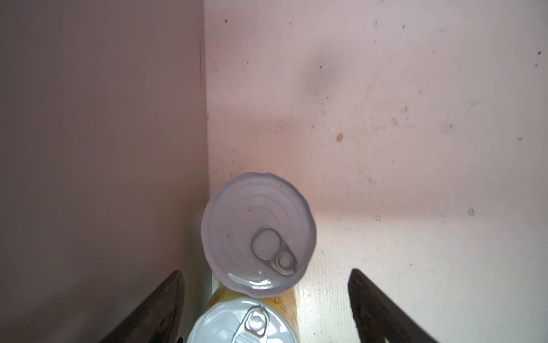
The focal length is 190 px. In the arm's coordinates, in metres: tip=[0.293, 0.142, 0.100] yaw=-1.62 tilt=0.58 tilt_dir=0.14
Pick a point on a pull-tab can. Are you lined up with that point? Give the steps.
Pull-tab can: pixel (257, 234)
Where the gripper would land: (266, 259)
Gap right in the picture ≈ -0.006 m
Gap up in the picture ≈ 0.015 m
Picture right, in the arm's axes = (cos(yaw), sin(yaw)) = (cos(-1.62), sin(-1.62)) = (-0.049, -0.999)
Picture up, in the arm's axes = (-sin(yaw), cos(yaw)) = (0.999, -0.049)
Move = gap right · picture right + gap up · picture up = -0.006 · (-0.049, -0.999) + 0.015 · (0.999, -0.049) = (0.015, 0.005) m
New position = tip + move = (0.293, 0.142) + (0.015, 0.005) = (0.308, 0.147) m
Distance to move = √(0.015² + 0.005²) = 0.016 m
Lined up (within 0.02 m)? 0.016 < 0.02, so yes
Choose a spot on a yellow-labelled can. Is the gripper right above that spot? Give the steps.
Yellow-labelled can: pixel (246, 323)
Where the gripper would land: (266, 259)
Gap right in the picture ≈ -0.013 m
Gap up in the picture ≈ -0.038 m
Picture right, in the arm's axes = (cos(yaw), sin(yaw)) = (cos(-1.62), sin(-1.62)) = (-0.049, -0.999)
Picture up, in the arm's axes = (-sin(yaw), cos(yaw)) = (0.999, -0.049)
Move = gap right · picture right + gap up · picture up = -0.013 · (-0.049, -0.999) + (-0.038) · (0.999, -0.049) = (-0.037, 0.015) m
New position = tip + move = (0.293, 0.142) + (-0.037, 0.015) = (0.256, 0.157) m
Distance to move = √((-0.037)² + 0.015²) = 0.040 m
Lined up (within 0.02 m)? 0.040 ≥ 0.02, so no
